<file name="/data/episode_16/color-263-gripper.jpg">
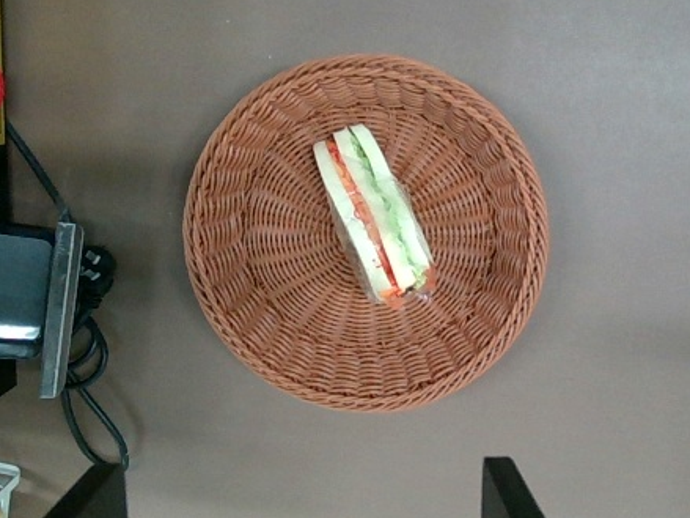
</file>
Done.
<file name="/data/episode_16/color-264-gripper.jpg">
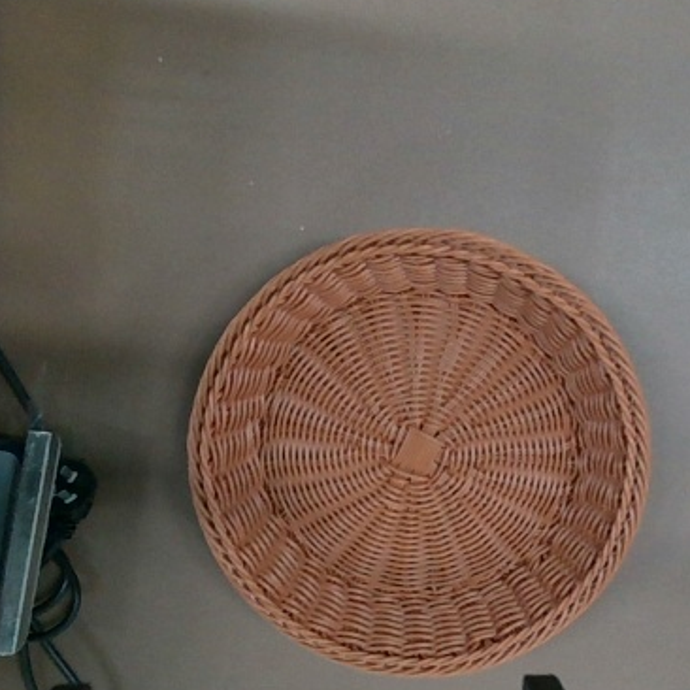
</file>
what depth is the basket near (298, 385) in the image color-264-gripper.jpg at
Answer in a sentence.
Looking through the camera, the basket near (298, 385) in the image color-264-gripper.jpg is about 50.0 cm away.
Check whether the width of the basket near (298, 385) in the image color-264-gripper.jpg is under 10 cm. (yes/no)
No.
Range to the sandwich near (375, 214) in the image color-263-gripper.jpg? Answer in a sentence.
The z-distance from the camera to the sandwich near (375, 214) in the image color-263-gripper.jpg is 44.4 cm.
